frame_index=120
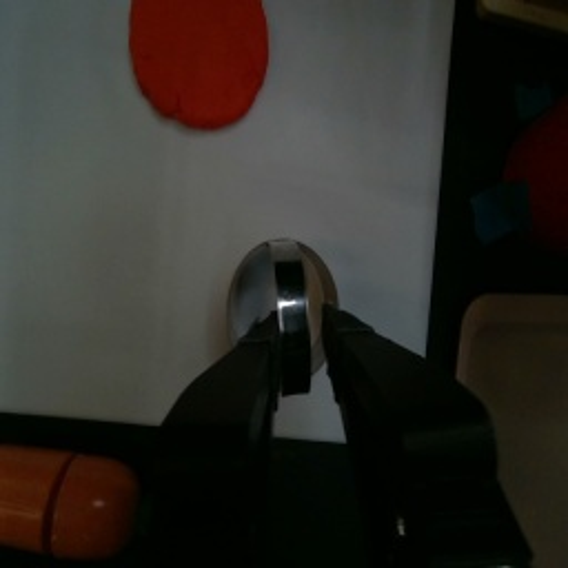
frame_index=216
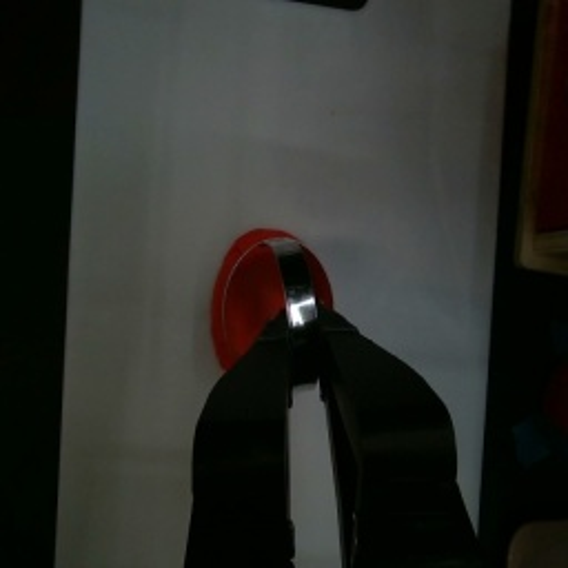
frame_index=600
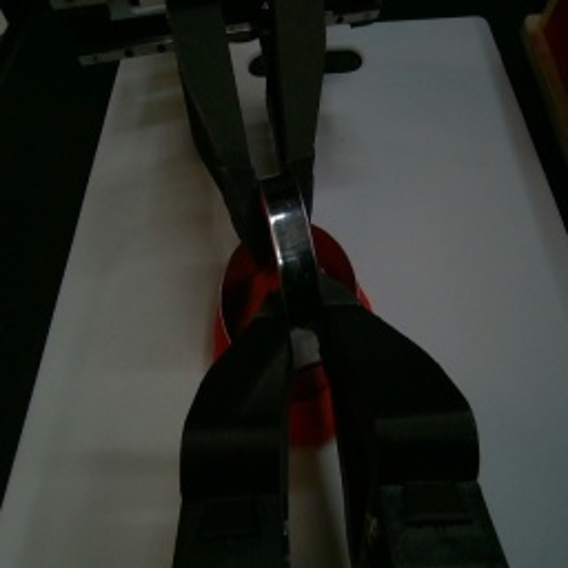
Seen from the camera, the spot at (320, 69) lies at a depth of 0.157m.
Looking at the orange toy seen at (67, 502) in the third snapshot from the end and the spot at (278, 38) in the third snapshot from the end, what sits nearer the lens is the orange toy seen at (67, 502) in the third snapshot from the end.
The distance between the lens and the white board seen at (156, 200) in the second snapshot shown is 0.216m.
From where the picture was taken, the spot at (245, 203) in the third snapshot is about 0.148m away.
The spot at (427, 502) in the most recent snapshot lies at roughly 0.068m from the camera.
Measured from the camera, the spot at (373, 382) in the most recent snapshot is 0.084m away.
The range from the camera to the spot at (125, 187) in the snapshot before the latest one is 0.215m.
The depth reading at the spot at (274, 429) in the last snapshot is 0.073m.
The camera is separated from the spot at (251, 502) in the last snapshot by 0.070m.
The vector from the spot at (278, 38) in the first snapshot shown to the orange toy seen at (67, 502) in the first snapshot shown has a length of 0.202m.
